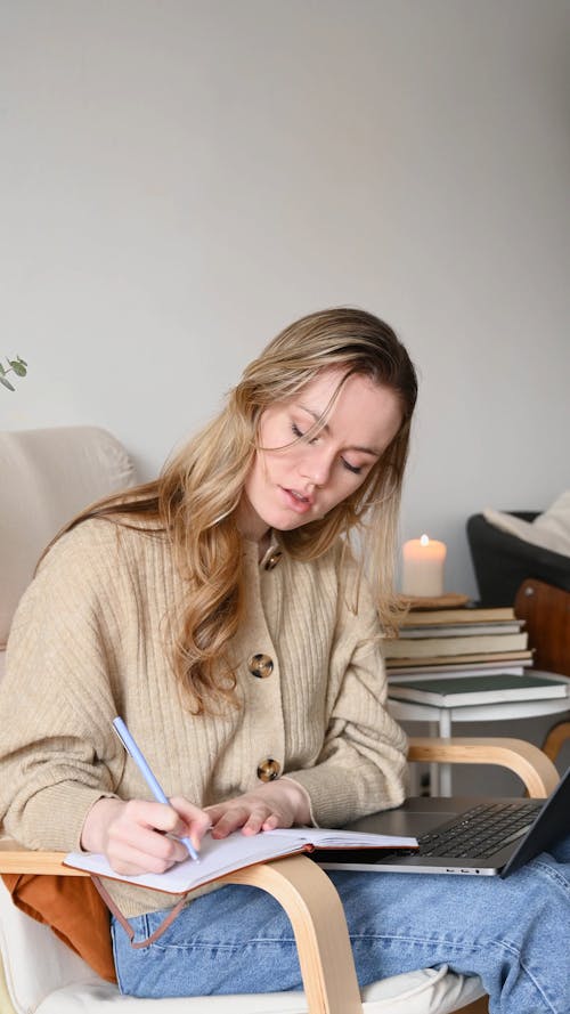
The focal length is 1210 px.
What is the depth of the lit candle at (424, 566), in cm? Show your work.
Opposite edges: (424, 534), (424, 598)
True size ≈ 11.5 cm
Size in the image = 598 - 534 = 64 px
Distance = focal length × true size / size in the image = 1210 × 11.5 / 64 = 217.4 cm
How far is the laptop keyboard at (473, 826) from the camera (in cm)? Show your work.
Opposite edges: (423, 856), (543, 802)
True size ≈ 13.6 cm
Size in the image = √((543 - 423)² + (856 - 802)²) = 132 px
Distance = focal length × true size / size in the image = 1210 × 13.6 / 132 = 124.7 cm
